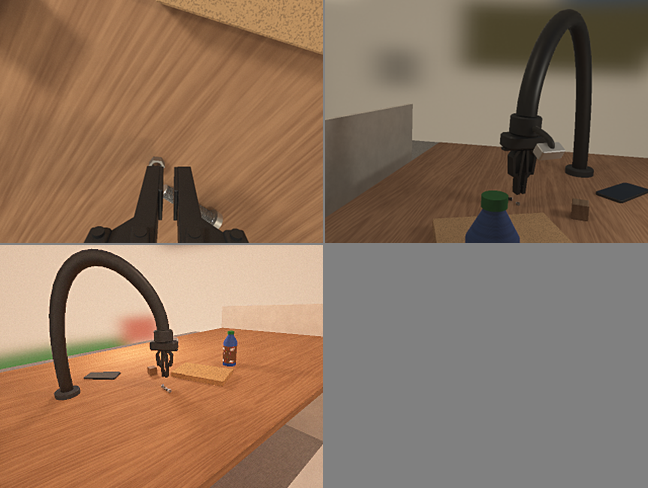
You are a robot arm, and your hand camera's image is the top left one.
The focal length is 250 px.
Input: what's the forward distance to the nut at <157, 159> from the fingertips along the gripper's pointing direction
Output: Approx. 0.031 meters.
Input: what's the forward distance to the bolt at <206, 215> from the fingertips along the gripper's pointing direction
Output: Approx. 0.027 meters.
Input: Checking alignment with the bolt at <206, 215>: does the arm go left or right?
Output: For the bolt at <206, 215>, it's right.
